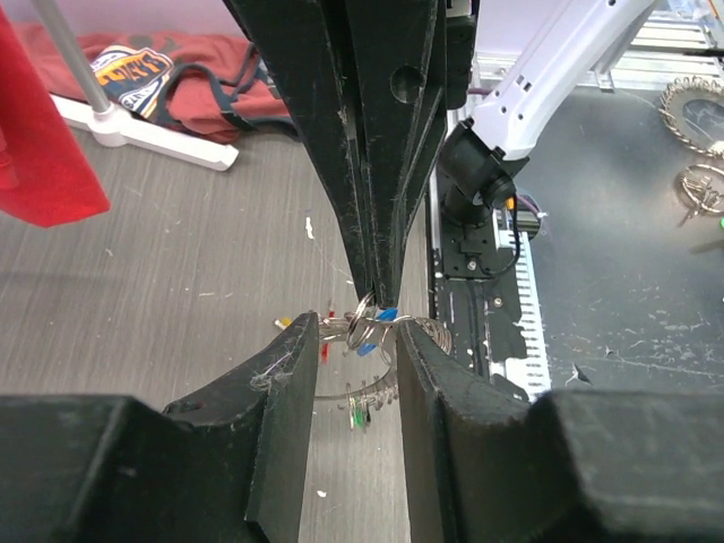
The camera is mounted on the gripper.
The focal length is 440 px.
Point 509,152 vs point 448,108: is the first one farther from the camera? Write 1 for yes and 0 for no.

1

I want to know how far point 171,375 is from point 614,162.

roughly 662 mm

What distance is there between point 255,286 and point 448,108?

roughly 402 mm

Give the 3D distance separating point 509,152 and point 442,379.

roughly 401 mm

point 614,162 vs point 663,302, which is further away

point 614,162

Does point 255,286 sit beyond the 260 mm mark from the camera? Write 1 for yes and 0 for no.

1

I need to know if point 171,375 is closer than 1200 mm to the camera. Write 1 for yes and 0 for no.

1

